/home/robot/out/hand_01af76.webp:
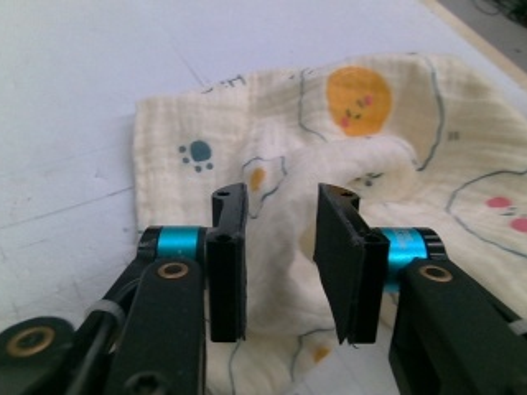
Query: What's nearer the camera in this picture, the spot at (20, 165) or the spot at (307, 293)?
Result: The spot at (307, 293).
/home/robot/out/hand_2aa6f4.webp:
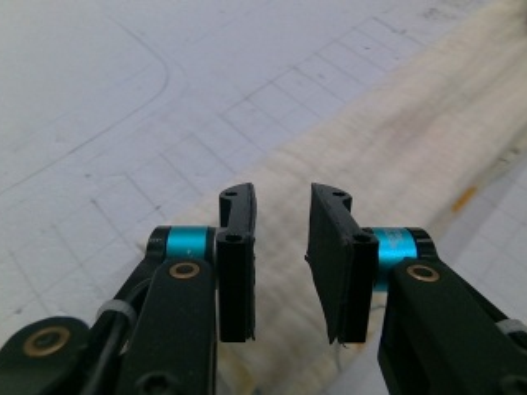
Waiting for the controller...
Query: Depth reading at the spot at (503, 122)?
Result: Its depth is about 0.203m.
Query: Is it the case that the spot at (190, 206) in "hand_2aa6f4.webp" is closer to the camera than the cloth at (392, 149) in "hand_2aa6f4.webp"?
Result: Yes.
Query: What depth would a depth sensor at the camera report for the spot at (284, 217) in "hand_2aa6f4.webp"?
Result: I'd estimate 0.163m.
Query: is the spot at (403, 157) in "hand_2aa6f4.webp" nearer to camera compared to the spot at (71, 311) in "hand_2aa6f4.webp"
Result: No.
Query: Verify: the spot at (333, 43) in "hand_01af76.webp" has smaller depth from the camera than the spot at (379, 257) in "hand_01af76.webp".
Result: No.
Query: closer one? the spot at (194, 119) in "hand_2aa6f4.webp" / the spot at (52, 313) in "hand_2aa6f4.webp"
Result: The spot at (52, 313) in "hand_2aa6f4.webp", I think.
